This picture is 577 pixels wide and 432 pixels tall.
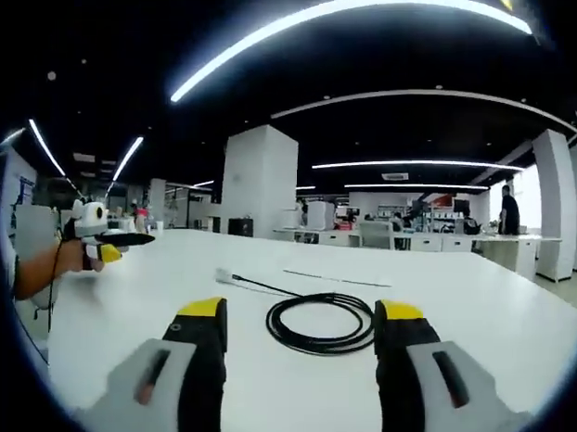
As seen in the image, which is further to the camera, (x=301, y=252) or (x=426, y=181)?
(x=426, y=181)

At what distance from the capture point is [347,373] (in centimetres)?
13.8

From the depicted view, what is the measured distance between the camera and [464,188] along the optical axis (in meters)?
3.986

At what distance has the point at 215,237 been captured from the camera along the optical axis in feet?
4.247

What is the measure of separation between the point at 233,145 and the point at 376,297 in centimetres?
393.9

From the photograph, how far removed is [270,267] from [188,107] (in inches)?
133.60

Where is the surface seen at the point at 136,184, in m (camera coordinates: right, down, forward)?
(-4.797, -1.006, 4.728)

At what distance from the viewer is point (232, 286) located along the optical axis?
15.40 inches

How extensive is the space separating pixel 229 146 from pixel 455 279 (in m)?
4.100

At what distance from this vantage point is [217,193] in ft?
12.911

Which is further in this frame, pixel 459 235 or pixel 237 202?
pixel 237 202

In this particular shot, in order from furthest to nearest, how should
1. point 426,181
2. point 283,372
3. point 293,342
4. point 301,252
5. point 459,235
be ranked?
point 426,181, point 459,235, point 301,252, point 293,342, point 283,372

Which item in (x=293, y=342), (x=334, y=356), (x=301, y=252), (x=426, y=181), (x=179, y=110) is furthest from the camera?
(x=426, y=181)

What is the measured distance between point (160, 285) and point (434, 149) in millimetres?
5075

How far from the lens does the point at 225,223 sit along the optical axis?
361.1cm

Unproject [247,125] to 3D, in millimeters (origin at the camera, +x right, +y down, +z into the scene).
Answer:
(-823, -1761, 3475)

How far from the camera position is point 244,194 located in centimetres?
341.1

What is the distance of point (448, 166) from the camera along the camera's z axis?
3860mm

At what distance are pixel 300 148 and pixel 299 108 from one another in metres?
1.721

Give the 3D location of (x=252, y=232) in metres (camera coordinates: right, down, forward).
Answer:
(-0.584, 0.264, 3.159)

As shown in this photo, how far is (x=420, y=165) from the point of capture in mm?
4237

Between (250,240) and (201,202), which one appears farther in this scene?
(201,202)

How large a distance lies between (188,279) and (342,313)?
34.9 cm
